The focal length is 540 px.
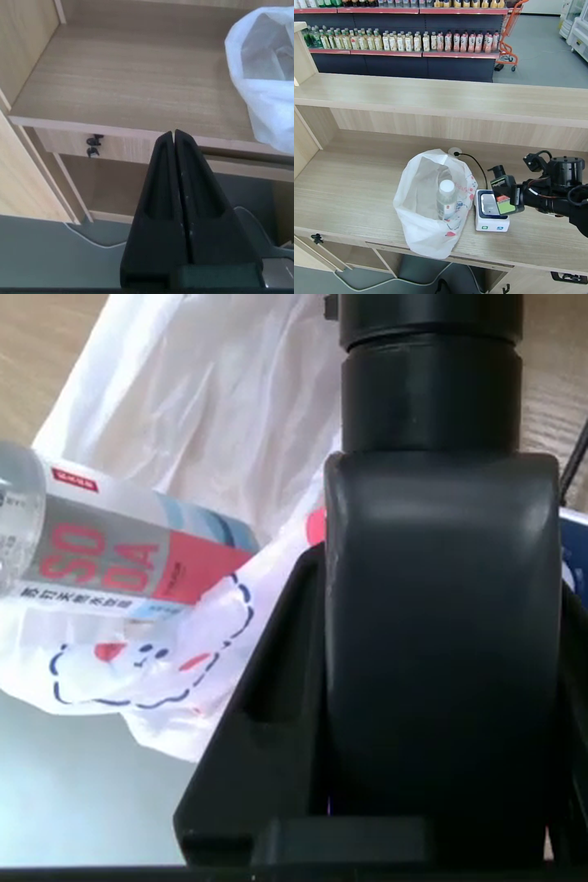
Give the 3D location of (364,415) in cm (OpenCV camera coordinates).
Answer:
(1.2, -2.9, 9.0)

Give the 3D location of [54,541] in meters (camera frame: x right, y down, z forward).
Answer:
(-0.079, -0.016, 0.192)

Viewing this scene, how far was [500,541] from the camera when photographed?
0.251 ft

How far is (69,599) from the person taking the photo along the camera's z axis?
0.210m

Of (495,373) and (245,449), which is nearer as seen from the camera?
(495,373)

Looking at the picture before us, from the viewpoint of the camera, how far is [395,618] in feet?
0.269

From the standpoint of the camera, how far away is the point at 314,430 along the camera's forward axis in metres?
0.304

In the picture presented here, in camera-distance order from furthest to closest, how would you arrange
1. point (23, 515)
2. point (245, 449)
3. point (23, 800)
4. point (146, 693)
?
1. point (23, 800)
2. point (245, 449)
3. point (146, 693)
4. point (23, 515)

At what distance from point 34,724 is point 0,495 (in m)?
1.728

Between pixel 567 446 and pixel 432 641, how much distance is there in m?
0.191

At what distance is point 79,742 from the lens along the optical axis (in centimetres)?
158.6

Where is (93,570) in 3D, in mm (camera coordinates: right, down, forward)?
(-71, -6, 205)

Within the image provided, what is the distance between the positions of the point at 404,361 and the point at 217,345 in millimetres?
299

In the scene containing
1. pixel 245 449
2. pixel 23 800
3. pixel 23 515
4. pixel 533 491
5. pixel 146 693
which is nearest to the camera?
pixel 533 491

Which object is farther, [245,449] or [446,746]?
[245,449]

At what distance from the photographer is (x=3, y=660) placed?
0.814 feet

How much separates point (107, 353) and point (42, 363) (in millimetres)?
216

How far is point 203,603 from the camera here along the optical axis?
9.19 inches

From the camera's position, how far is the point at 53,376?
20.47 inches

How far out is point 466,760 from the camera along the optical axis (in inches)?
3.30

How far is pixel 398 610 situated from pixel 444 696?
0.64 inches

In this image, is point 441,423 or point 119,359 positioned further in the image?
point 119,359

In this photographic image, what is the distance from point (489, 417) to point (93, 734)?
163.2 cm
